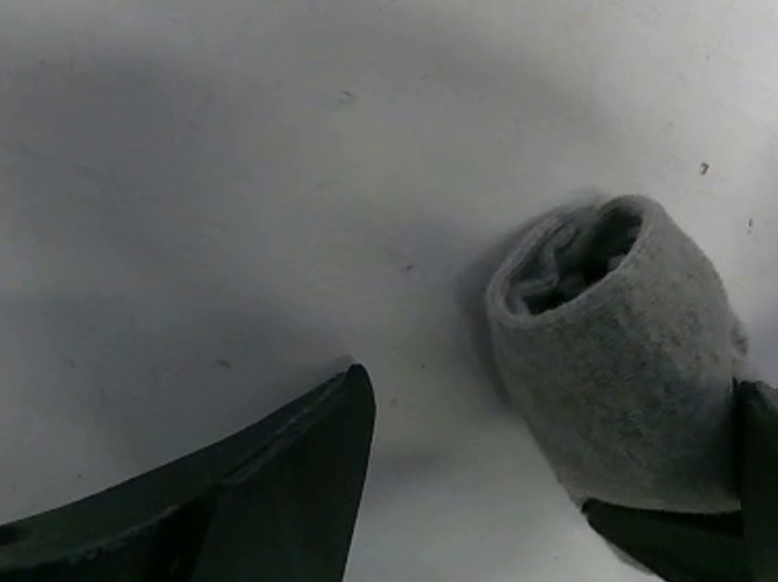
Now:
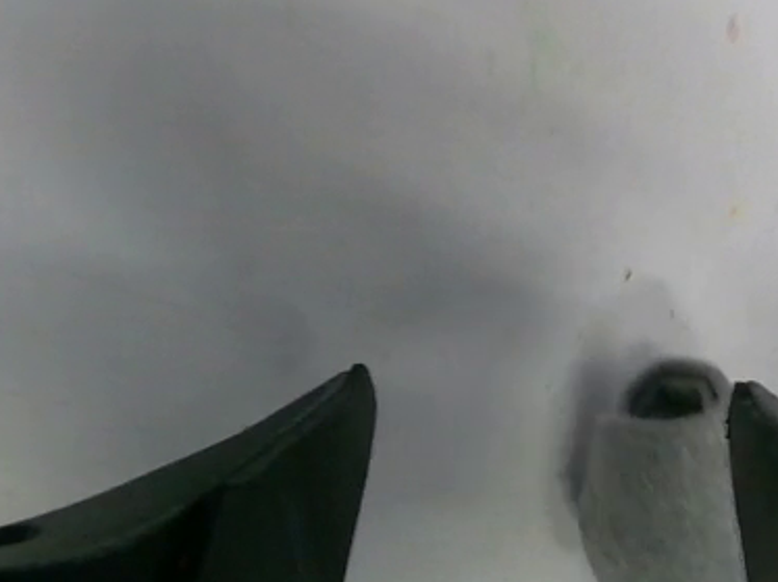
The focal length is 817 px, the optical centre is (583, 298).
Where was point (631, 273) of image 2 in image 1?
[708, 166]
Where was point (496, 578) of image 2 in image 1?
[544, 557]
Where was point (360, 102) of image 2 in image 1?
out of view
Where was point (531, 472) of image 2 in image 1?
hidden
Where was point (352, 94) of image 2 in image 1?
out of view
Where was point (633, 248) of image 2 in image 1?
[711, 132]
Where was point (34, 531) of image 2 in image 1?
on the gripper
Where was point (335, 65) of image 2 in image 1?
out of view
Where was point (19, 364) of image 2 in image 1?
out of view
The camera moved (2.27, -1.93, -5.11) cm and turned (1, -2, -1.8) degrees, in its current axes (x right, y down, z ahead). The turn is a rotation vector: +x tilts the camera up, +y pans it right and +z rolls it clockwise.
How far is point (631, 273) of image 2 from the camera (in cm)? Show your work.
Same point in image 1: (708, 166)
Lens distortion: small
Without the rotation = (708, 166) rotated by (-1, 2, 1.8) degrees = (741, 184)
Shift in x = 741 - 631 = 110 px
Pixels from centre = 741 - 583 = 158 px
Depth = (focal length * move right - pixels from centre * move ahead) / shift = (817 * 2.27 - 158 * (-5.11)) / 110 = (1854.59 - (-807.38)) / 110 = 2661.97 / 110 = 24.2 cm
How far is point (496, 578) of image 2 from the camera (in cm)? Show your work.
Same point in image 1: (544, 557)
Lens distortion: small
Without the rotation = (544, 557) rotated by (-1, 2, 1.8) degrees = (564, 572)
Shift in x = 564 - 496 = 68 px
Pixels from centre = 564 - 583 = -19 px
Depth = (focal length * move right - pixels from centre * move ahead) / shift = (817 * 2.27 - (-19) * (-5.11)) / 68 = (1854.59 - 97.09) / 68 = 1757.5 / 68 = 25.8 cm
